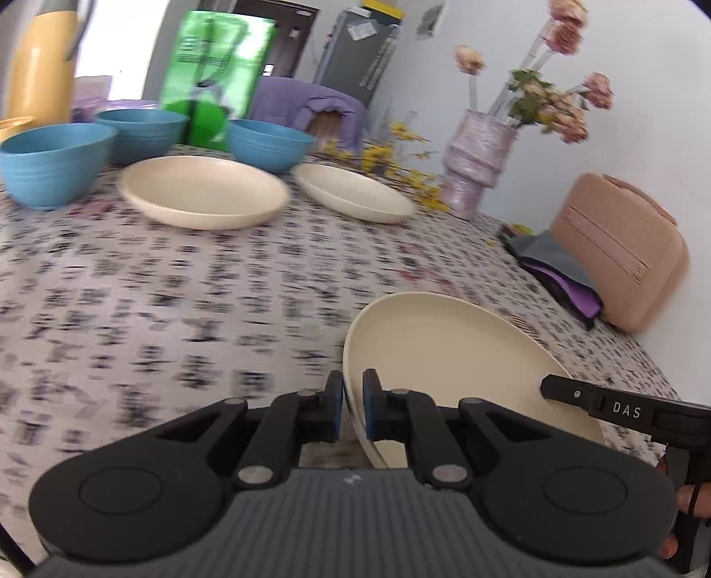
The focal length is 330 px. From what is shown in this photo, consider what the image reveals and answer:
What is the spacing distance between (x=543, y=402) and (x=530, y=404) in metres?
0.011

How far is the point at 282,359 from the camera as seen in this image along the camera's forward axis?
205 mm

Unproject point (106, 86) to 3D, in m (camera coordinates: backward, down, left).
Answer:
(-0.456, -0.456, 0.538)

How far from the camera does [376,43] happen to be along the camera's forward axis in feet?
8.150

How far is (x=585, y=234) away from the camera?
0.579m

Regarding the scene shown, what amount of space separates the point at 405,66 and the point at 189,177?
2518 mm

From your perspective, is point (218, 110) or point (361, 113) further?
point (361, 113)

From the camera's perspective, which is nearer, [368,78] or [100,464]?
[100,464]

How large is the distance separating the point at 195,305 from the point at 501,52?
1.630 metres

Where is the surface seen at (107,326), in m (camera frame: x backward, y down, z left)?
(-0.167, 0.019, 0.156)

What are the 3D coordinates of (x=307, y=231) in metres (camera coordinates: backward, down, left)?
(-0.376, -0.075, 0.054)

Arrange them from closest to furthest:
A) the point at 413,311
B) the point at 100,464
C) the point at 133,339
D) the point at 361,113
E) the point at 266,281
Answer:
the point at 100,464 < the point at 133,339 < the point at 413,311 < the point at 266,281 < the point at 361,113

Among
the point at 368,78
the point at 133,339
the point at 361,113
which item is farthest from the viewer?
the point at 368,78

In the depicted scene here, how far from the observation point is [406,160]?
6.319 feet

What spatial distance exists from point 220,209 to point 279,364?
0.232 m

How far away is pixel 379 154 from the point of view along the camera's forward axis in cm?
62.2

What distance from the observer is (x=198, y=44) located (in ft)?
1.426

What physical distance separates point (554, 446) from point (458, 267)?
406 millimetres

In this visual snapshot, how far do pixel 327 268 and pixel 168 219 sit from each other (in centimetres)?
16.0

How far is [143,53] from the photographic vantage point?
175.0 centimetres

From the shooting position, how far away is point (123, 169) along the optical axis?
0.363 m

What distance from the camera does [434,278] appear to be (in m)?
0.387

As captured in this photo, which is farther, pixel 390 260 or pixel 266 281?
pixel 390 260
